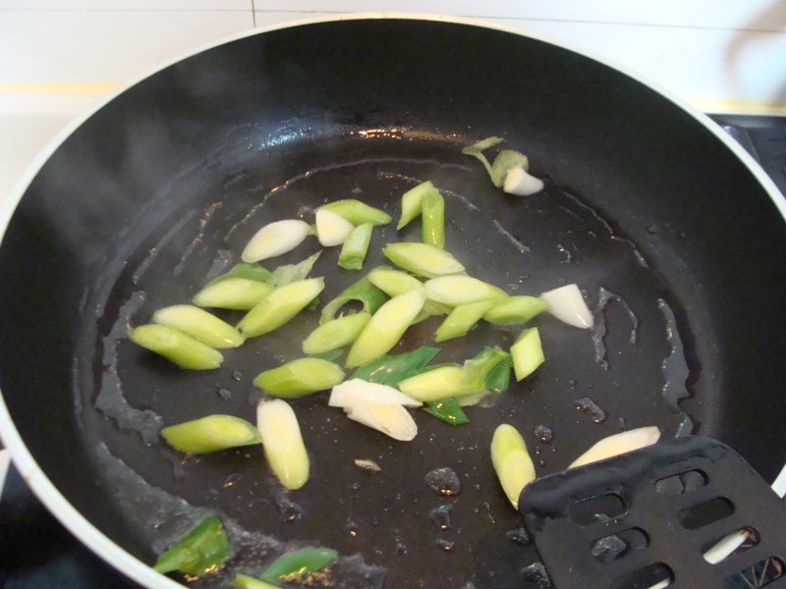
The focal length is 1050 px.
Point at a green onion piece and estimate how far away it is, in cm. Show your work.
Location: (210, 434)
Edges: (162, 437), (258, 432)
Apparent size = √((258 − 162)² + (437 − 432)²) = 96 px
True size ≈ 3.4 cm
Depth = focal length × true size / apparent size = 1050 × 3.4 / 96 = 37.2 cm
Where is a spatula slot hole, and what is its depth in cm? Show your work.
Location: (598, 508)
Edges: (570, 513), (626, 505)
Apparent size = √((626 − 570)² + (513 − 505)²) = 57 px
True size ≈ 2.0 cm
Depth = focal length × true size / apparent size = 1050 × 2.0 / 57 = 36.8 cm
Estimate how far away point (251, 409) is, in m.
0.387
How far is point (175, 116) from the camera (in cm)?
44.8
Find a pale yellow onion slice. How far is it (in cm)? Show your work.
Location: (367, 395)
Edges: (330, 393), (421, 403)
Apparent size = √((421 − 330)² + (403 − 393)²) = 92 px
True size ≈ 3.3 cm
Depth = focal length × true size / apparent size = 1050 × 3.3 / 92 = 37.7 cm
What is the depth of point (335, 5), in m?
0.463
